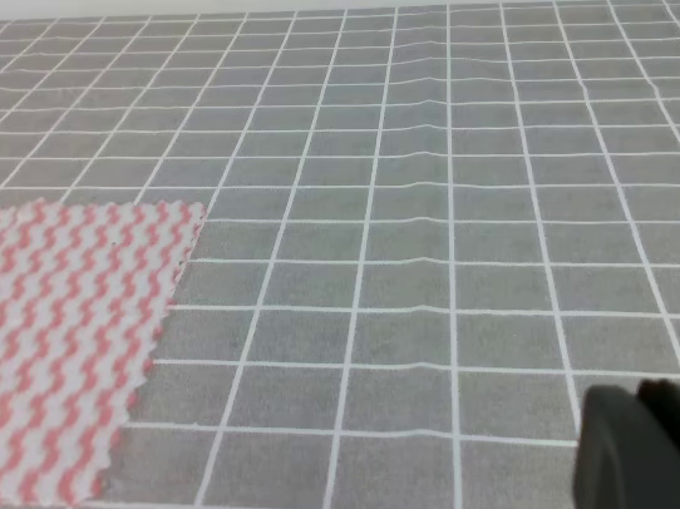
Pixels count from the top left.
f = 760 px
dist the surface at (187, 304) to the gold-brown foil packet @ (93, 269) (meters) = can't see any gold-brown foil packet
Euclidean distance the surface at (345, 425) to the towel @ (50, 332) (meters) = 0.155
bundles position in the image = not in view
